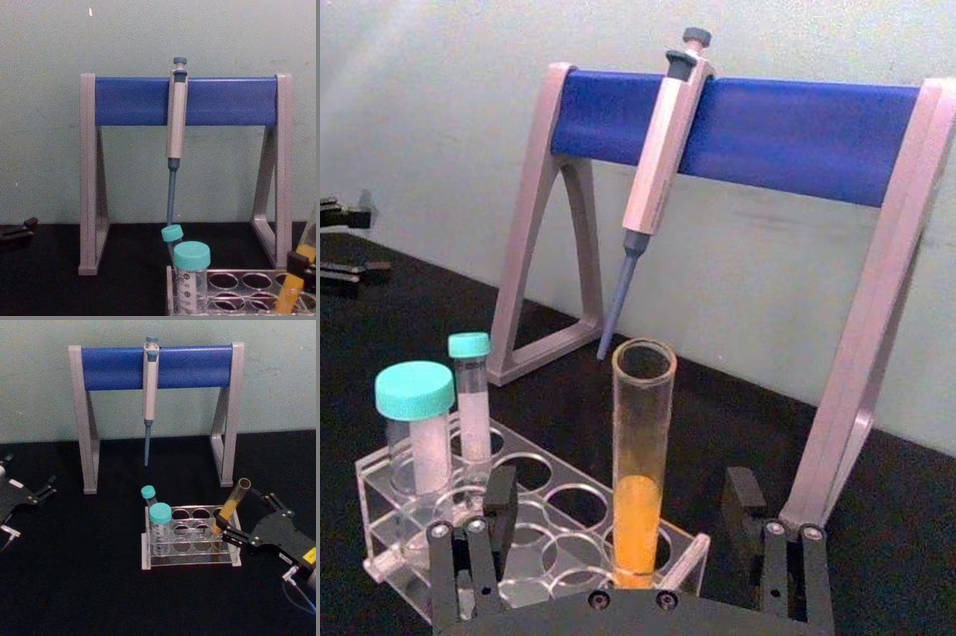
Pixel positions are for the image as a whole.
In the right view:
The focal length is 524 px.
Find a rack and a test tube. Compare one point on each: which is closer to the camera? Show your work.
Rack: at (389, 530), depth ≈ 26.5 cm
Test tube: at (642, 451), depth ≈ 16.3 cm
Depths: 16.3 < 26.5
Closer to the camera: test tube
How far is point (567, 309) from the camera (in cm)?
64.1
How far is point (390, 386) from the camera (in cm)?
22.9
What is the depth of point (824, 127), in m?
0.311
